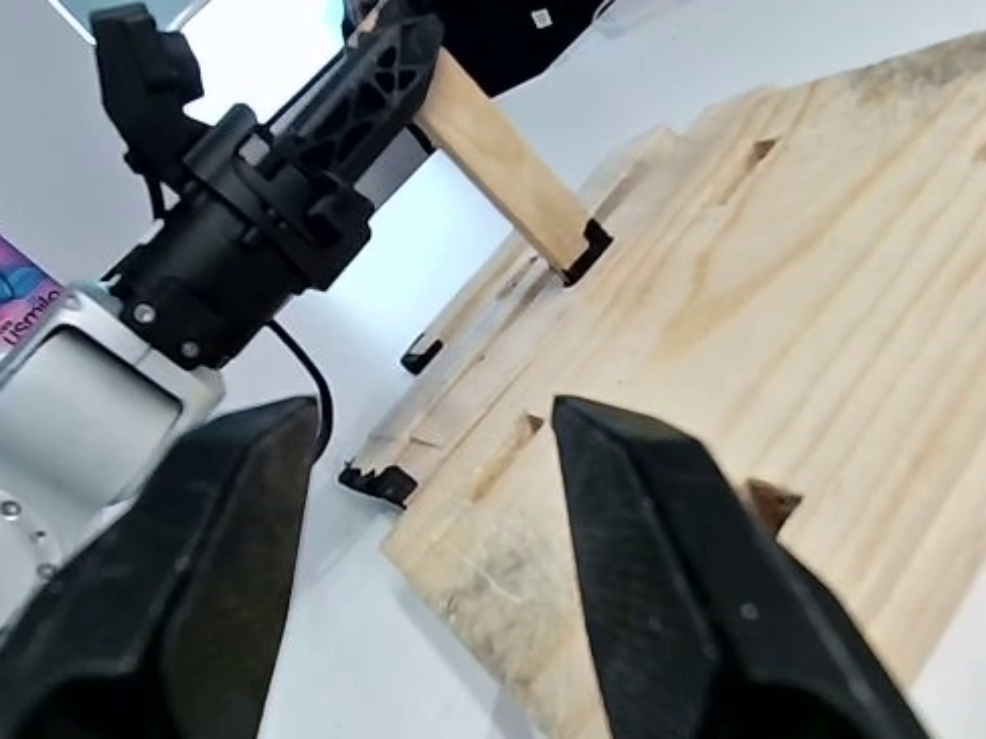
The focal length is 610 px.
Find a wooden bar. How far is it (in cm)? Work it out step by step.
Pixel: (499, 152)
Edges: (481, 192), (530, 146)
Span in pixels = √((530 − 481)² + (192 − 146)²) = 67 px
True span ≈ 2.7 cm
Depth = focal length × true span ÷ span in pixels = 610 × 2.7 ÷ 67 = 24.6 cm
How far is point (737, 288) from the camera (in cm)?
18.1
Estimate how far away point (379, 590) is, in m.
0.24
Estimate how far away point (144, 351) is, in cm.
19.9
